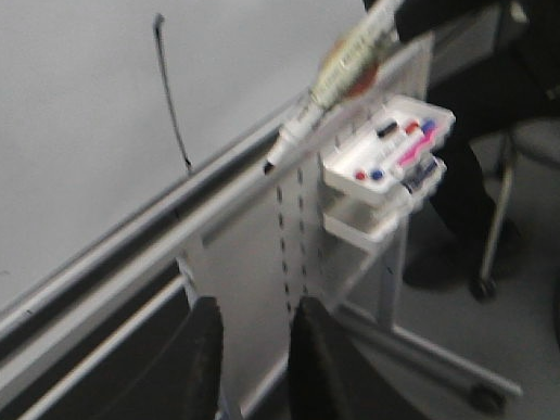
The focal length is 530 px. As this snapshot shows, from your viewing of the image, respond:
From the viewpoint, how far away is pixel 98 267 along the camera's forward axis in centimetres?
40.0

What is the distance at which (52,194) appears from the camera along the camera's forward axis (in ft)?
1.130

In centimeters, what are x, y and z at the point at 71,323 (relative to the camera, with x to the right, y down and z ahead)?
(-15.6, 8.5, 40.1)

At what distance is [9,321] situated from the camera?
0.352 meters

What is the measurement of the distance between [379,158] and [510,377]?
75.0 cm

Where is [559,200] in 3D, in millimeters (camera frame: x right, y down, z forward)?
(801, -30, 1589)

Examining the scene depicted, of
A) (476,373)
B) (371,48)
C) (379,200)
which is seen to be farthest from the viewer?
(476,373)

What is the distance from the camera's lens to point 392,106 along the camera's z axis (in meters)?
0.773

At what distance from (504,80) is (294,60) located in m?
0.774

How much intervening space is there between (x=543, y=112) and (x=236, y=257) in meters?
0.862

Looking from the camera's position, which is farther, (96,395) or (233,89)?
(233,89)

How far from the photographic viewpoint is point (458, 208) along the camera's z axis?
133.4 centimetres

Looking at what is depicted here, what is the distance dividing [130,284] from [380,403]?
1.245 feet

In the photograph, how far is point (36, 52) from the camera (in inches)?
11.78

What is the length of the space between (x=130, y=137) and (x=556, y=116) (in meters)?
1.040

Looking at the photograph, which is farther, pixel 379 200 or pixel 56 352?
pixel 379 200

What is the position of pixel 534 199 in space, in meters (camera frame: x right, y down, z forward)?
(0.736, -0.033, 1.599)

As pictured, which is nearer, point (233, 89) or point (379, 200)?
point (233, 89)

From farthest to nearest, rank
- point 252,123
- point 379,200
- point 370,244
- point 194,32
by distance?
point 370,244 > point 379,200 > point 252,123 > point 194,32

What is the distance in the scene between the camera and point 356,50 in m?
0.243

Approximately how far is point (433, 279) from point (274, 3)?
3.469ft

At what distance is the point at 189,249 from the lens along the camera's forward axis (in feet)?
1.584

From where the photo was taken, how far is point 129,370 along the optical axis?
0.082 meters
